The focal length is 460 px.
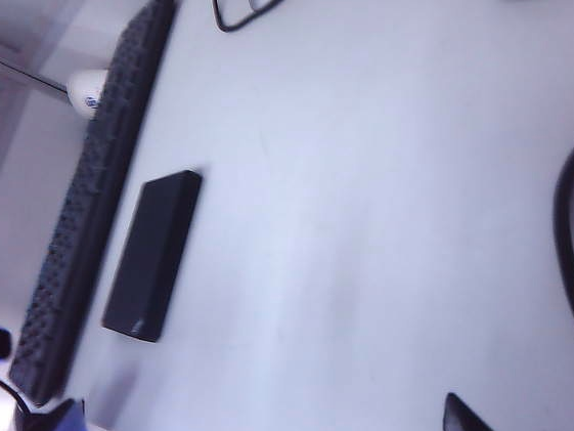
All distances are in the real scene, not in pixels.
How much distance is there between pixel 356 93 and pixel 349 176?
0.149 ft

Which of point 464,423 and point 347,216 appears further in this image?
point 347,216

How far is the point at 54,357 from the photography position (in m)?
0.427

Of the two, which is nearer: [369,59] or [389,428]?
[389,428]

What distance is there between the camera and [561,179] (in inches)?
5.36

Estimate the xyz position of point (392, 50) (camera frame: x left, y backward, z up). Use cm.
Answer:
(-5.0, -21.8, 7.8)

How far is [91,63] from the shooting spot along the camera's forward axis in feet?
2.495

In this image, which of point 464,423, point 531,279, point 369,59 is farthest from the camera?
point 369,59

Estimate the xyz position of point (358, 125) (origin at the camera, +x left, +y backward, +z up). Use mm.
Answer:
(-34, -220, 43)

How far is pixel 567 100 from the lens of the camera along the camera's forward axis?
143mm

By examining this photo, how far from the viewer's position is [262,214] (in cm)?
26.3

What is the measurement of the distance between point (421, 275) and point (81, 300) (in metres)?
0.372

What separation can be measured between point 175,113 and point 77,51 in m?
0.410

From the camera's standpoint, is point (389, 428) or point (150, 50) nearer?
point (389, 428)

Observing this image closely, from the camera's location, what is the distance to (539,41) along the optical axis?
0.517 feet

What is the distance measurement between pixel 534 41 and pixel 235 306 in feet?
0.606

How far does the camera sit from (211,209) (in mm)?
315

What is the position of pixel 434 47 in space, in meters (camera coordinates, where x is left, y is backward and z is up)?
(-0.063, -0.197, 0.071)

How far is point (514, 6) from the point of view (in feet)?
0.559

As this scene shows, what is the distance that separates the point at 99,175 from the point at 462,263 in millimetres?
413

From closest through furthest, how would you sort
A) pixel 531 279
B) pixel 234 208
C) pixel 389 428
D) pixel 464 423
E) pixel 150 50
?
pixel 464 423 → pixel 531 279 → pixel 389 428 → pixel 234 208 → pixel 150 50

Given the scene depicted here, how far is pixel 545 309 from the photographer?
0.129 meters

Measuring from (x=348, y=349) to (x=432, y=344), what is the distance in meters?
0.038
